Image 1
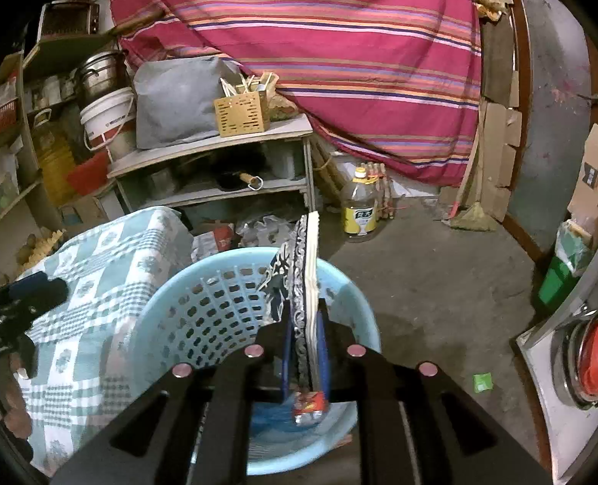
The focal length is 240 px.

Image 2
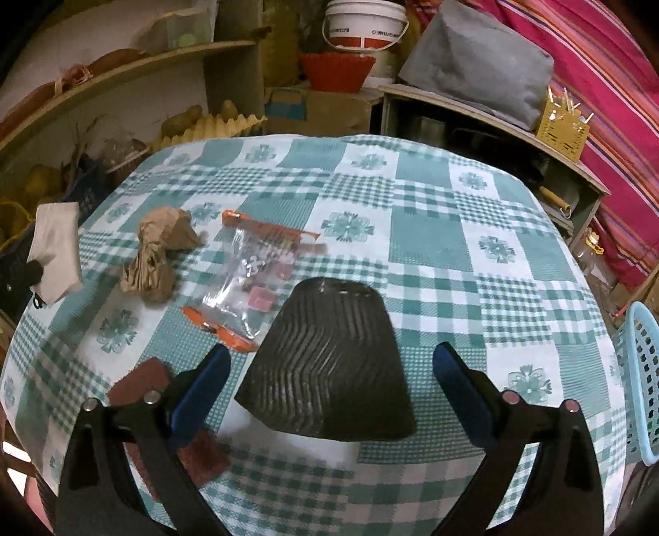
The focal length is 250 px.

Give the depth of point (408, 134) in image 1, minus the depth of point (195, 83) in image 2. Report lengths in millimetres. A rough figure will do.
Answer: 372 millimetres
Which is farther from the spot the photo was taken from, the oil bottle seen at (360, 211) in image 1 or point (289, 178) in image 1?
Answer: The oil bottle seen at (360, 211) in image 1
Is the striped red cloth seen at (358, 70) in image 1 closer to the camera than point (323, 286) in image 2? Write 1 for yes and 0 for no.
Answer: 0
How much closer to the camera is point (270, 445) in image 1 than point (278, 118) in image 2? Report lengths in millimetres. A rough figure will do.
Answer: 403 millimetres
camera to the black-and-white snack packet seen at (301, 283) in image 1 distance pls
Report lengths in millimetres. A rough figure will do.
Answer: About 115 millimetres
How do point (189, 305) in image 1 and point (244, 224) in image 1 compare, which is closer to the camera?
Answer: Point (189, 305) in image 1
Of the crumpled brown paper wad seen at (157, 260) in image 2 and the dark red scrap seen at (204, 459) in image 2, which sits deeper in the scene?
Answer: The crumpled brown paper wad
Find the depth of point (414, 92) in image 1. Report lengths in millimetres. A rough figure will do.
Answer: About 834 millimetres
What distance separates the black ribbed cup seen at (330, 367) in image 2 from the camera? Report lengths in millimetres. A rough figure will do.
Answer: About 103 millimetres
